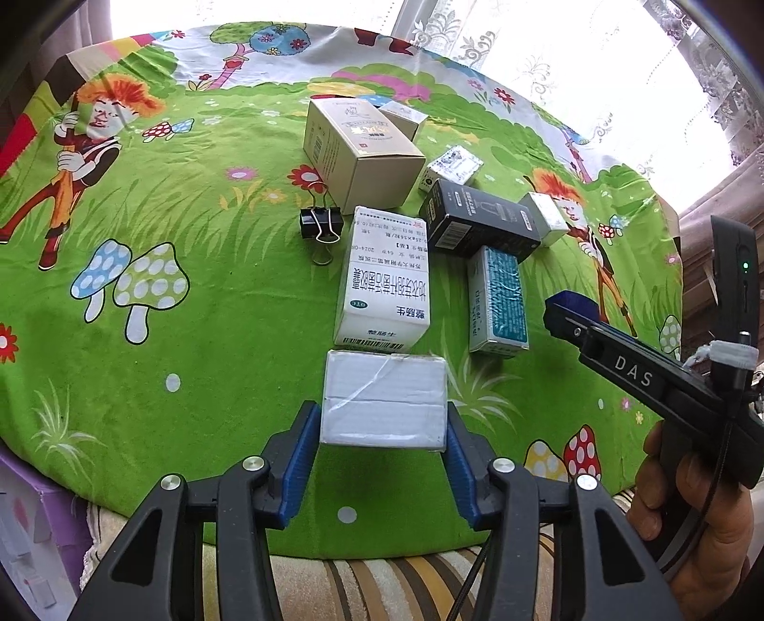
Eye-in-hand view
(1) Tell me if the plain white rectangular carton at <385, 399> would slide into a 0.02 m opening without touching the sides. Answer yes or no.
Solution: No
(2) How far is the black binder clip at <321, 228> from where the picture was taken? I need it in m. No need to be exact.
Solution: 0.16 m
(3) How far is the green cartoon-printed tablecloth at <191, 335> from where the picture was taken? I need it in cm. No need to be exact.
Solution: 14 cm
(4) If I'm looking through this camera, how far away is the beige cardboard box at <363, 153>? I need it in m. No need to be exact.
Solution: 0.15 m
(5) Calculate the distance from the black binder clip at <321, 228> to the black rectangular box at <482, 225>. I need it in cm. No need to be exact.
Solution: 10 cm
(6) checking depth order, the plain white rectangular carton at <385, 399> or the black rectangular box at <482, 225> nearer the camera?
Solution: The plain white rectangular carton
